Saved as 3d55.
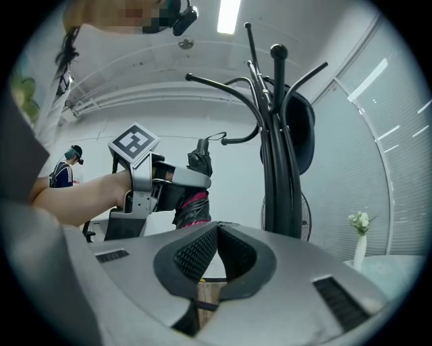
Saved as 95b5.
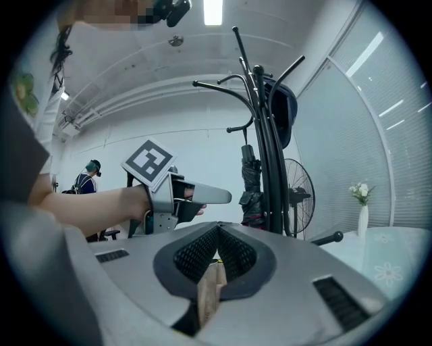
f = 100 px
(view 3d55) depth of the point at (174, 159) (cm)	150
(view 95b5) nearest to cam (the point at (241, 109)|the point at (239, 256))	point at (239, 256)
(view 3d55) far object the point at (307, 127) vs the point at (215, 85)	point at (215, 85)
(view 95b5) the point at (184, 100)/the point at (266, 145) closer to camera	point at (266, 145)
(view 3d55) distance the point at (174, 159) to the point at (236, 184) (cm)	103
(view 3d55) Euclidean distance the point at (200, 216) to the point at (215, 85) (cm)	31
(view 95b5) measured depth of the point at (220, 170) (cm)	155
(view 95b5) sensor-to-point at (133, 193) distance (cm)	15
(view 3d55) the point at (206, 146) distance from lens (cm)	26
